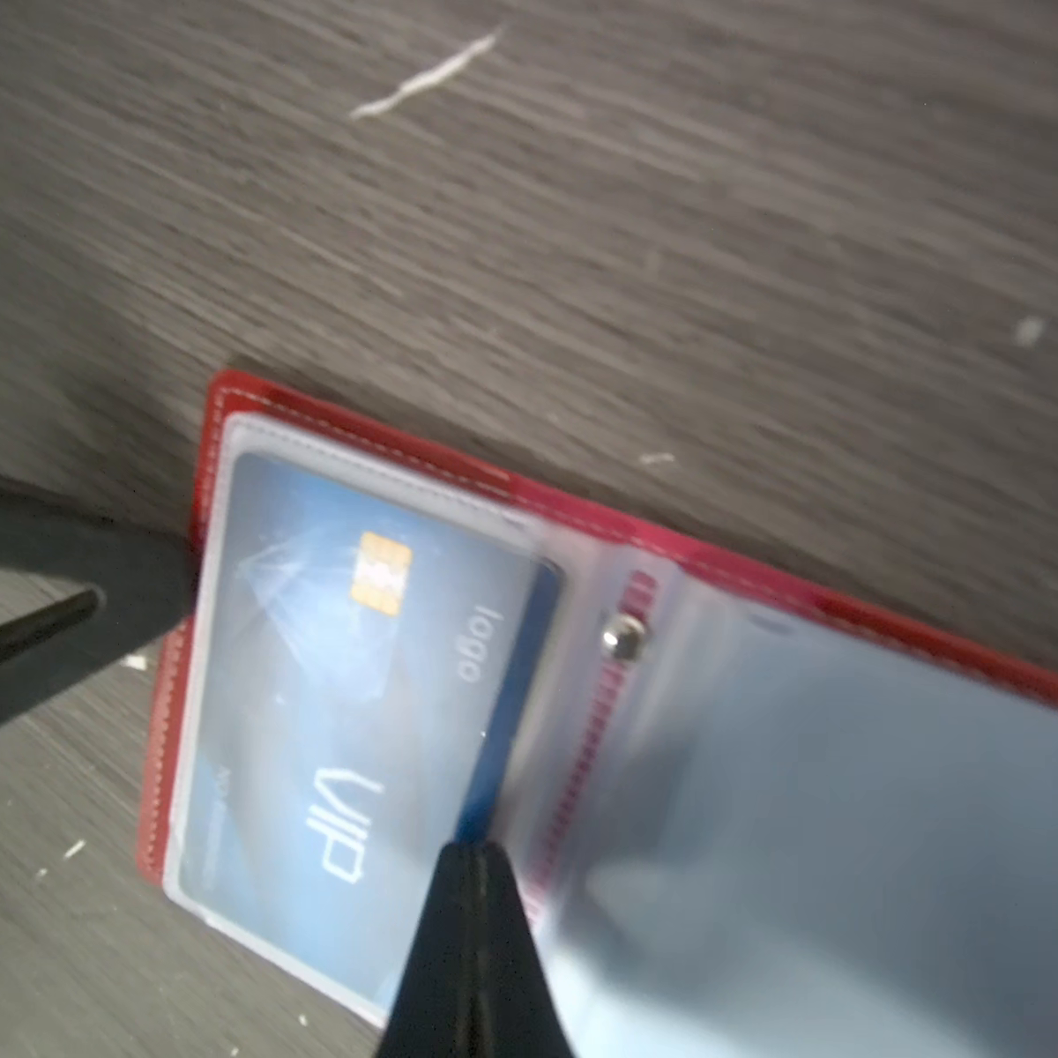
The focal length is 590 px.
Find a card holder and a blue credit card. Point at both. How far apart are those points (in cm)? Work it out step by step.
Card holder: at (847, 839), depth ≈ 7.9 cm
Blue credit card: at (377, 614), depth ≈ 9.0 cm
Offset across the image ≈ 7.1 cm
Depth offset = 9.0 - 7.9 = 1.1 cm
Distance = √(offset across the image² + depth offset²) = √(7.1² + 1.1²) = 7.2 cm
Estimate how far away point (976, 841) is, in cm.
7.5
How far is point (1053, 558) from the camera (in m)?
0.069
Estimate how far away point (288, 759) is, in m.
0.100
